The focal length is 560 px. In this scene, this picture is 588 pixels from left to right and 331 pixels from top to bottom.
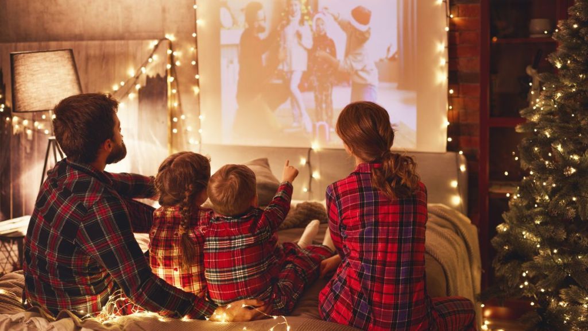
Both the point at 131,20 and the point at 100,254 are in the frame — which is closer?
the point at 100,254

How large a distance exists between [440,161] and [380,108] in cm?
182

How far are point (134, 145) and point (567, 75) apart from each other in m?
3.03

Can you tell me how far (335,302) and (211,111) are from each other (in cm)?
257

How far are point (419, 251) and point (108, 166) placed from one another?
2975mm

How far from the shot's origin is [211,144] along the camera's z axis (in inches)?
168

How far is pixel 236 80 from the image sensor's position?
4.19 m

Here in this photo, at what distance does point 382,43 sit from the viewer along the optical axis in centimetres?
380

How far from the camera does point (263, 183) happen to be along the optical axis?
343 centimetres

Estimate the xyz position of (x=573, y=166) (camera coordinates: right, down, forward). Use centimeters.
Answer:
(125, 0, 249)

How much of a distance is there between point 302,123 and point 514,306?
188 cm

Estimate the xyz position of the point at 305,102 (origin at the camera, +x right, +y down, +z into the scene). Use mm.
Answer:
(85, -457, 4023)

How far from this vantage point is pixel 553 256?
257 cm

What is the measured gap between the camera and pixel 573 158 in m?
2.50

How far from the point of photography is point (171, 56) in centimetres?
430

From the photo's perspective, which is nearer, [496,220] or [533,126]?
[533,126]

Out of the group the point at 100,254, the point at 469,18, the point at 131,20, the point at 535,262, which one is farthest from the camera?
the point at 131,20

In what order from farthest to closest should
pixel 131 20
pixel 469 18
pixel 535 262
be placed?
pixel 131 20, pixel 469 18, pixel 535 262

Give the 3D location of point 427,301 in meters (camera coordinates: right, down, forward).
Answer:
(0.48, 0.49, 2.03)

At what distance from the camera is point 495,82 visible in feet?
11.9

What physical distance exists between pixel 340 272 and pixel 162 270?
69 cm

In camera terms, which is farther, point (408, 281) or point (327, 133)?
point (327, 133)

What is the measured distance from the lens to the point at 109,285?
2080 mm
